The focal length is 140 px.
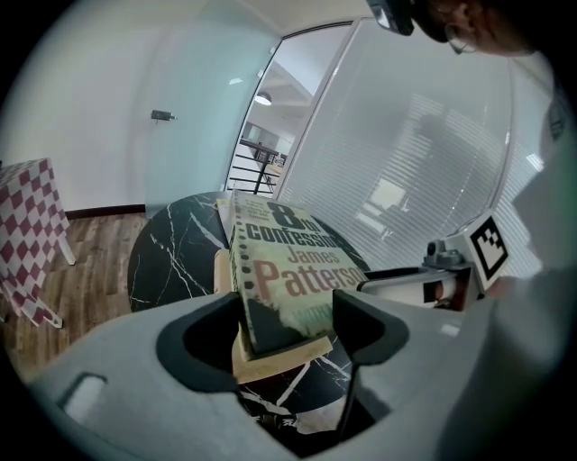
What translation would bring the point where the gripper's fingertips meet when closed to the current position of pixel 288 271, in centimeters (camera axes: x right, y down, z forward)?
(-0.9, -1.4, 1.2)

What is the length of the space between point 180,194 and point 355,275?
183.1cm

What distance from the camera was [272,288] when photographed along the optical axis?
0.346 ft

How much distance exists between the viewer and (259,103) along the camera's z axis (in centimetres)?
247.3

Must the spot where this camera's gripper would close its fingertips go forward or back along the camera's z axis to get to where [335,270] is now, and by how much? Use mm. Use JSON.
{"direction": "forward", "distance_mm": 33}

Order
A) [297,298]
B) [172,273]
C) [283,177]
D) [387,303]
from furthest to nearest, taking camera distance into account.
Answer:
[283,177] > [172,273] > [297,298] > [387,303]

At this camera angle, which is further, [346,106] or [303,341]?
[346,106]

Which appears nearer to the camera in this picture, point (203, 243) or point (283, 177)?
point (203, 243)

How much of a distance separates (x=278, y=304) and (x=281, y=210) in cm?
14.6

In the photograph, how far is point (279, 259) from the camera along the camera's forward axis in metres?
0.128

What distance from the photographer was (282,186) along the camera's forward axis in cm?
93.5

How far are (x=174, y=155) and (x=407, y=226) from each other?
190.1 centimetres

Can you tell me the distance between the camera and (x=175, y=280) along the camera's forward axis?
197mm

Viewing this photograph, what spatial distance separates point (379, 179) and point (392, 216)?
17.3 centimetres

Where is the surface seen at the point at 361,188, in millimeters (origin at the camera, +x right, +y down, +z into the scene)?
(339, -189, 579)

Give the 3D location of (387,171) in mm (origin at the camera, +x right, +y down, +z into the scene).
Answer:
(427, -251, 494)

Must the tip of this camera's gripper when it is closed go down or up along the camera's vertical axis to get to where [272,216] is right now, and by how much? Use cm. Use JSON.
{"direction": "up", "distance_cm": 7.0}

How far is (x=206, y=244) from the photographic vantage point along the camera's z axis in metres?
0.303

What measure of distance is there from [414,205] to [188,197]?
2.933 feet

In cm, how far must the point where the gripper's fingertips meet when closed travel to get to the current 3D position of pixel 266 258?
4.1

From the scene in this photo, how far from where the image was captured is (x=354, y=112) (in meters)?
0.544

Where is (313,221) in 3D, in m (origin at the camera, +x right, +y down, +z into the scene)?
(0.042, -0.014, 0.233)

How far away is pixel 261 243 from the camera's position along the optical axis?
135 millimetres

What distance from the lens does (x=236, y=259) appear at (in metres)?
0.114

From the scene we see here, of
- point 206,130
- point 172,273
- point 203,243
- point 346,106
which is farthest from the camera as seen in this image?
point 206,130

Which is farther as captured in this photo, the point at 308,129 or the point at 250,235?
the point at 308,129

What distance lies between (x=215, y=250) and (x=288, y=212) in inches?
8.23
